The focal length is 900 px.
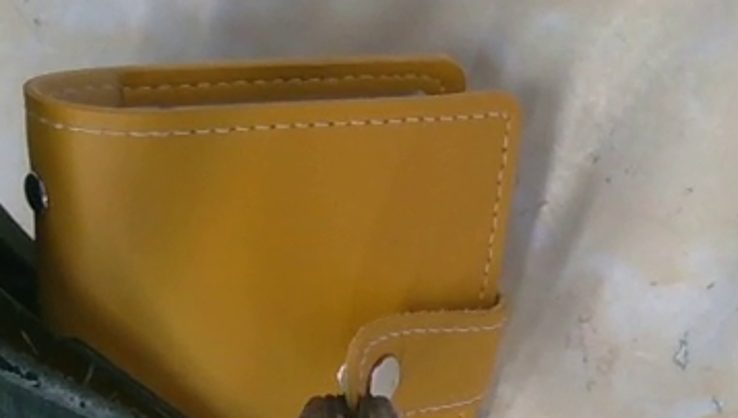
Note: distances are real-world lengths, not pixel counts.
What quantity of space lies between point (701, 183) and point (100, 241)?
0.346ft

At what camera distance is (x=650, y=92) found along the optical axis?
164 mm

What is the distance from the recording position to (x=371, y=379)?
0.15 m

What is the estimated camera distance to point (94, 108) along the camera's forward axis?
0.13 m

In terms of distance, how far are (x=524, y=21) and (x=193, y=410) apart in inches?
3.67

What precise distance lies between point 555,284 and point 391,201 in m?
0.05

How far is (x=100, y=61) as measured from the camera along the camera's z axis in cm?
20.9

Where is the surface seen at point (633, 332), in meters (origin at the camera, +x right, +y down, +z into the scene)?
(0.051, 0.024, 0.171)

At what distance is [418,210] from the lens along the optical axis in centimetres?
14.4

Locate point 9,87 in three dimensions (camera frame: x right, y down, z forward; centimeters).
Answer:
(-8.7, -2.9, 22.0)

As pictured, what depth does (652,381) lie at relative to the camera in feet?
0.56

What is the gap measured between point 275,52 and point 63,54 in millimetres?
56

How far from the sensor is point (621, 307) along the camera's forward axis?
17.1 cm

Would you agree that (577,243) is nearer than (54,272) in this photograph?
No

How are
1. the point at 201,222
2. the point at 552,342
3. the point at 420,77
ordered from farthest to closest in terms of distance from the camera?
1. the point at 552,342
2. the point at 420,77
3. the point at 201,222

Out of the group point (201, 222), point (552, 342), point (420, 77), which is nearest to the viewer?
point (201, 222)

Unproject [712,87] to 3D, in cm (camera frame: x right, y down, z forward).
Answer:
(6.1, -2.1, 16.0)

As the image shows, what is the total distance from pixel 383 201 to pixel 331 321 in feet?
0.07

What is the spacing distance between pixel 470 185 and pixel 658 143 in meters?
0.04

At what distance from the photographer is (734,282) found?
0.16m

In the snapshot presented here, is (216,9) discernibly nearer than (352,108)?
No

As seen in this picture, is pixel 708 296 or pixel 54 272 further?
pixel 708 296

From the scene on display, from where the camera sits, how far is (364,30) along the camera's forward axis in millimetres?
184
